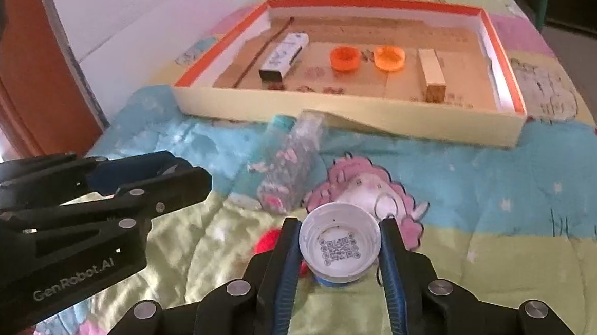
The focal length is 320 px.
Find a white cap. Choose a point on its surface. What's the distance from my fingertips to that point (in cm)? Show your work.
Where the fingertips would meet: pixel (345, 232), depth ≈ 12.9 cm
White cap: pixel (339, 245), depth ≈ 11.4 cm
Forward = object depth − fingertip depth = 11.4 − 12.9 = -1.5 cm
Right of the fingertips ≈ -0.2 cm
Down from the fingertips ≈ 0.1 cm
Total distance = √(forward² + right² + down²) = √((-1.5)² + (-0.2)² + 0.1²) = 1.5 cm
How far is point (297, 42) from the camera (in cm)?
33.0
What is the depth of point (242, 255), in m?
0.175
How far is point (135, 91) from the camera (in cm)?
32.7
